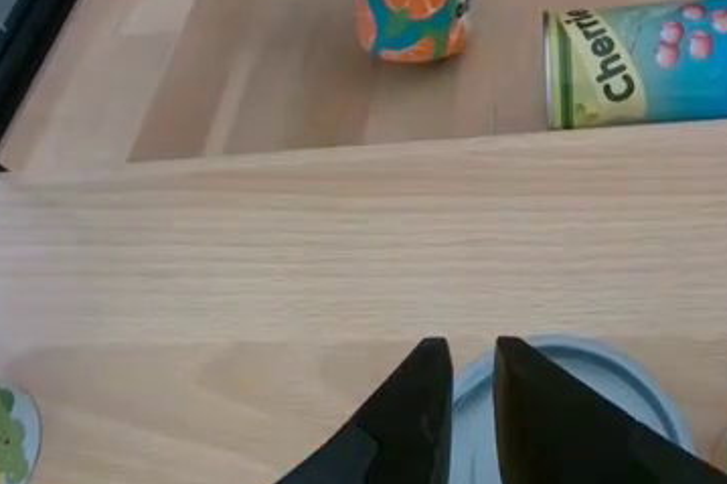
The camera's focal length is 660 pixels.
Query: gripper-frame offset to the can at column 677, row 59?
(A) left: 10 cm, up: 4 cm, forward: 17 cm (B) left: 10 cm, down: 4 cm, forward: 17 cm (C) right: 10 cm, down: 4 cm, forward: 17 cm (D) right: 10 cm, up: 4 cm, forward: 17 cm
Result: D
